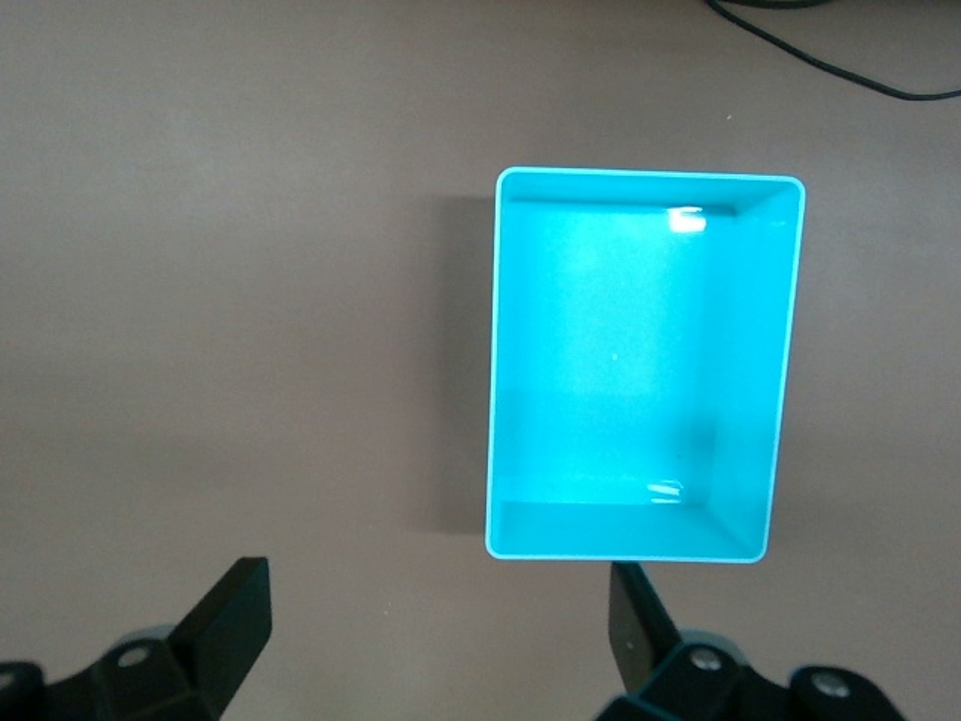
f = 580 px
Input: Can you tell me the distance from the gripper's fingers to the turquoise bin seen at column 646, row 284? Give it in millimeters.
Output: 434 mm
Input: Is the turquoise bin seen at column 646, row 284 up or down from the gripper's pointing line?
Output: up
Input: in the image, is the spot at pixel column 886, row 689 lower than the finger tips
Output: yes
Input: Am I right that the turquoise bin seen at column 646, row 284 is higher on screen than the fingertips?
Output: yes
